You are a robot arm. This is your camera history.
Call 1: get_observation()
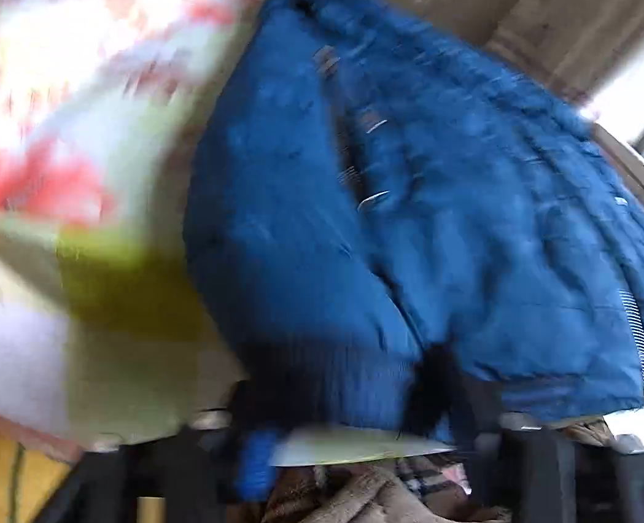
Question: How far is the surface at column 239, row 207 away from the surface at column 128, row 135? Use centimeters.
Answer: 8.1

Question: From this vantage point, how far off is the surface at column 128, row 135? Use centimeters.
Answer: 14.7

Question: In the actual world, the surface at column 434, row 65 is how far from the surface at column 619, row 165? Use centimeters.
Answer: 59.9

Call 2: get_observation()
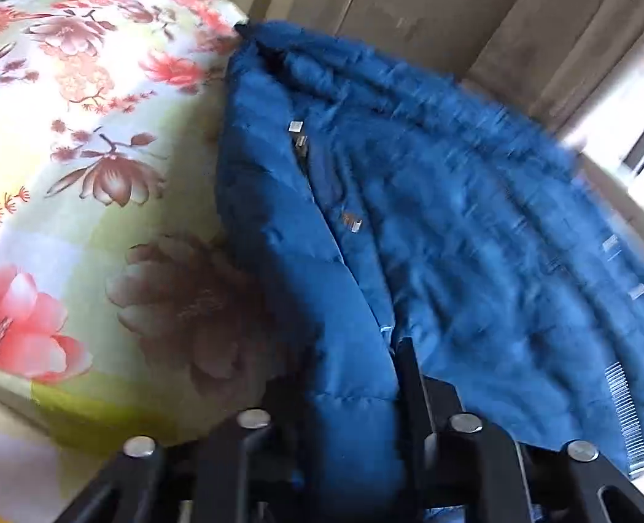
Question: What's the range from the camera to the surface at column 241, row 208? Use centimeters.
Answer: 15.4

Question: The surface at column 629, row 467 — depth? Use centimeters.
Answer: 13.8

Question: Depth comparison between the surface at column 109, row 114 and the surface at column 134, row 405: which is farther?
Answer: surface at column 109, row 114

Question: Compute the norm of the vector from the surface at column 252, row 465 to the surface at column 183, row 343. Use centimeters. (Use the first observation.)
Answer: 7.1

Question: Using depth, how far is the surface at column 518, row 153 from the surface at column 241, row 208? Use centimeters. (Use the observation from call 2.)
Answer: 37.3

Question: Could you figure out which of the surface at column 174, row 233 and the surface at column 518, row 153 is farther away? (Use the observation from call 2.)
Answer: surface at column 518, row 153

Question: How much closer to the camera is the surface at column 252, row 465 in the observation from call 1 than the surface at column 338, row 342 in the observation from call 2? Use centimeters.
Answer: 2.5

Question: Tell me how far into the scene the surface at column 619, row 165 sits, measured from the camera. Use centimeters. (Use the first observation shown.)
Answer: 61.5

